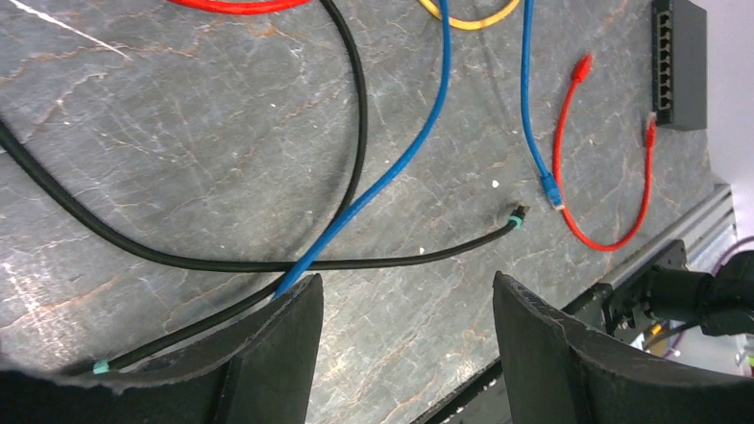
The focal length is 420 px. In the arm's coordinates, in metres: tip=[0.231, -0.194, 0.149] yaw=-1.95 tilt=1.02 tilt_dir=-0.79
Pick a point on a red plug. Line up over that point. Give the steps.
Red plug: pixel (584, 66)
Spot straight below the gripper: (303, 266)
Gap right in the picture ≈ 0.304 m
Gap up in the picture ≈ 0.196 m
Picture right, in the arm's axes = (cos(yaw), sin(yaw)) = (cos(-1.95), sin(-1.95)) = (-0.370, -0.929)
Picture up, in the arm's axes = (-sin(yaw), cos(yaw)) = (0.929, -0.370)
Move = gap right × picture right + gap up × picture up = 0.304 × (-0.370, -0.929) + 0.196 × (0.929, -0.370) = (0.070, -0.355) m
Target = tip + move = (0.231, -0.194) + (0.070, -0.355) = (0.301, -0.549) m
Distance to move = √(0.070² + (-0.355)²) = 0.362 m
Already lined up (within 0.02 m)? 0.362 ≥ 0.02, so no
